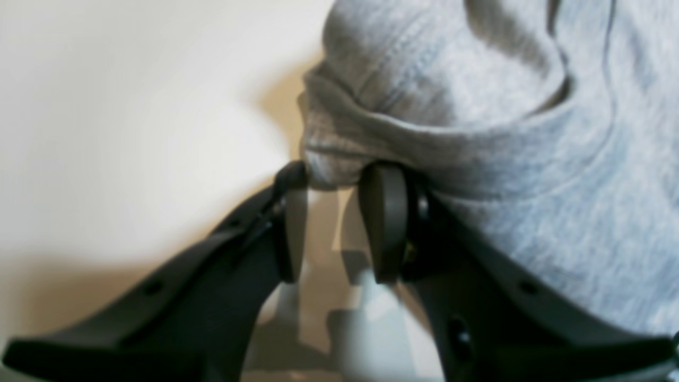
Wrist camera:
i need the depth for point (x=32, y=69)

126 mm.

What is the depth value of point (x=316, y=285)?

130 mm.

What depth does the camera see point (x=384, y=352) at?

131 mm.

